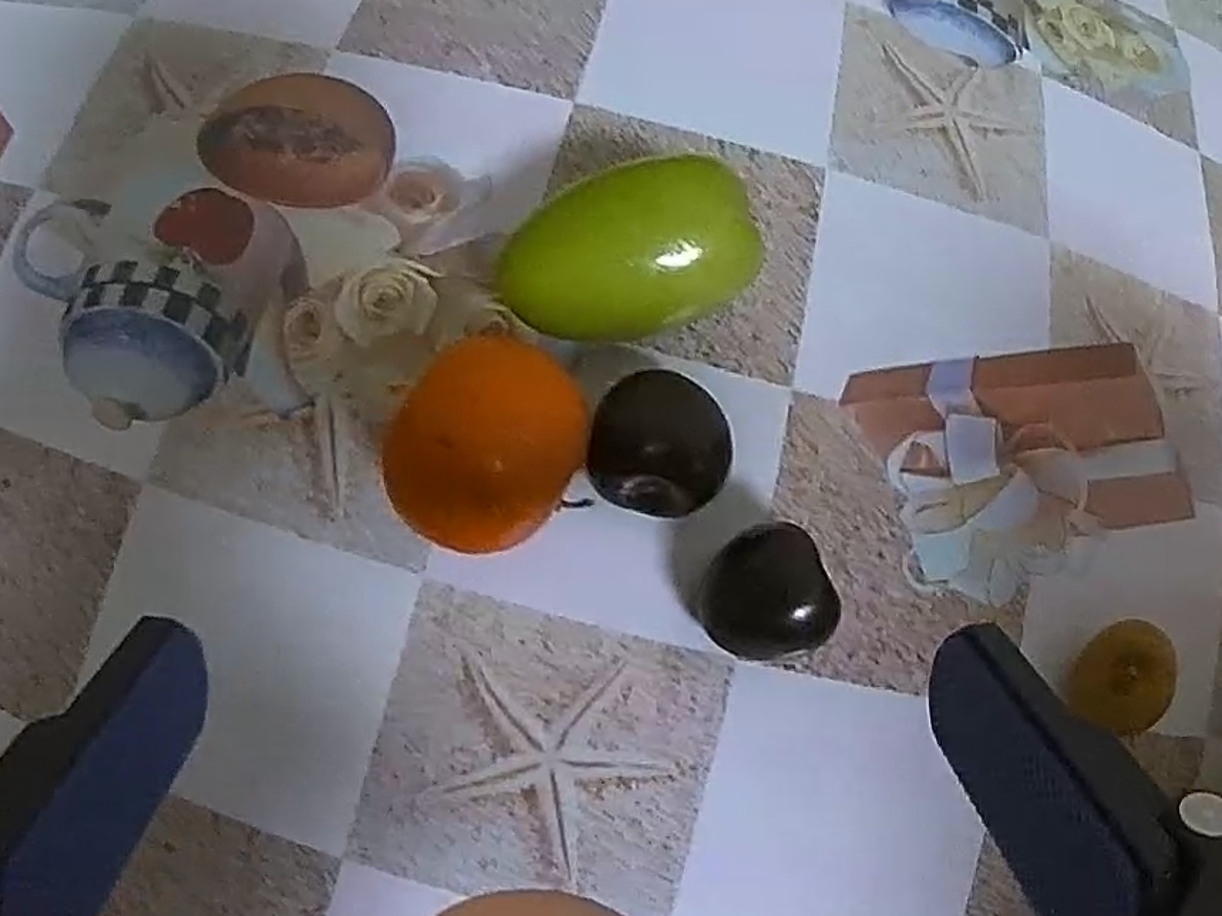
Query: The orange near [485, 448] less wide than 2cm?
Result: Nope
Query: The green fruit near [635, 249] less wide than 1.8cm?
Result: Nope
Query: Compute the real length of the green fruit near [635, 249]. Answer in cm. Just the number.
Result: 5.3
